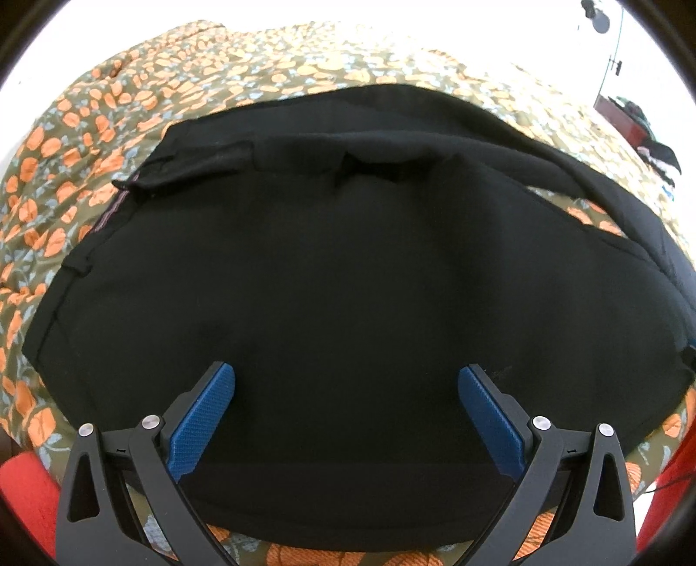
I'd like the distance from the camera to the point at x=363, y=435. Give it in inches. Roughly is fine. 4
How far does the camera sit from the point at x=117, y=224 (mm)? 178
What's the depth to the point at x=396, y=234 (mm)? 151
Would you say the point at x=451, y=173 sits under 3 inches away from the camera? No.
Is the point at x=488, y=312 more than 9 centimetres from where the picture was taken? Yes.
